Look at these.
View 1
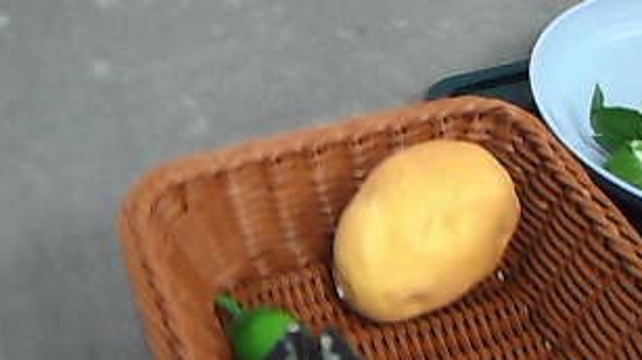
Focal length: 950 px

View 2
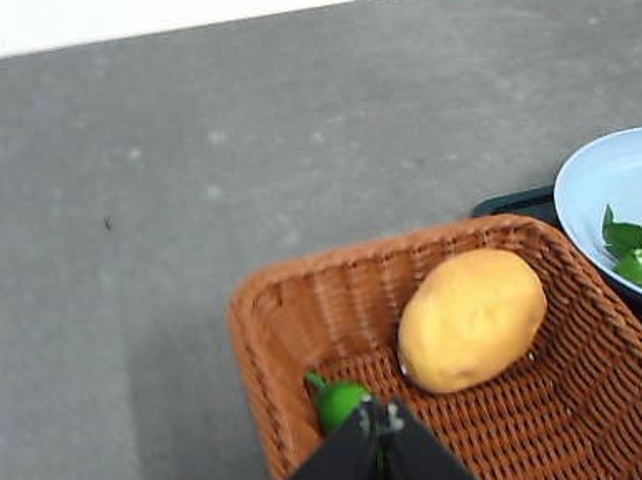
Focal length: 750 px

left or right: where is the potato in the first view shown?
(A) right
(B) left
A
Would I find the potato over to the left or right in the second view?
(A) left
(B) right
B
